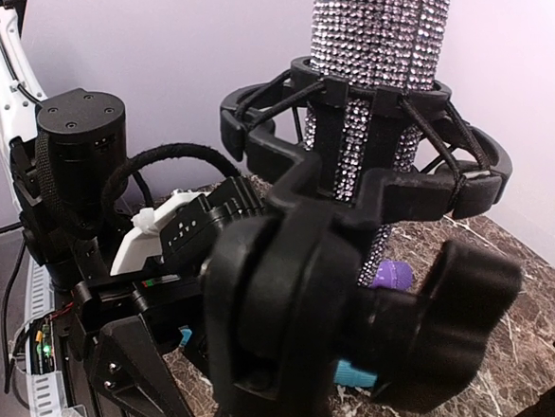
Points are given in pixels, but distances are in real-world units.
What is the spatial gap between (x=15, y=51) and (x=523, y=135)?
793 mm

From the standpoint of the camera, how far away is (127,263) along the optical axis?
16.1 centimetres

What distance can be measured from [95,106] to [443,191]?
18.8 cm

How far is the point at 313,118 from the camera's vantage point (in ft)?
0.34

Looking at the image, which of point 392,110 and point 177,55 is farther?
point 177,55

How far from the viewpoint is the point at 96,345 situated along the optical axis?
0.485 ft

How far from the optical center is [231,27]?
21.32 inches

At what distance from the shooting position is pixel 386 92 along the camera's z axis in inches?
3.31

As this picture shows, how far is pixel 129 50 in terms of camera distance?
0.47 metres

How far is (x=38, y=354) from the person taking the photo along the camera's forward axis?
11.69 inches

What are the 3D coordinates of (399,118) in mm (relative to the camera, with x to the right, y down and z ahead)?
(36, -26, 89)

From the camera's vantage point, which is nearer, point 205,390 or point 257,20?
point 205,390

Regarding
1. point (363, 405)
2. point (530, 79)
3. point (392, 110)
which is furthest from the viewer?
point (530, 79)

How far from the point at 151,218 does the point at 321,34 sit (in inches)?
4.18

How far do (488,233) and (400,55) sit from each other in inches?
24.08

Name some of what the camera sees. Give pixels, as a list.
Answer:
- shock mount [375, 189]

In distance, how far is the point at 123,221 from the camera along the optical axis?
0.654 feet

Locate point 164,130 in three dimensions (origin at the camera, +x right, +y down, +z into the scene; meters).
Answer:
(-0.215, -0.149, 0.581)
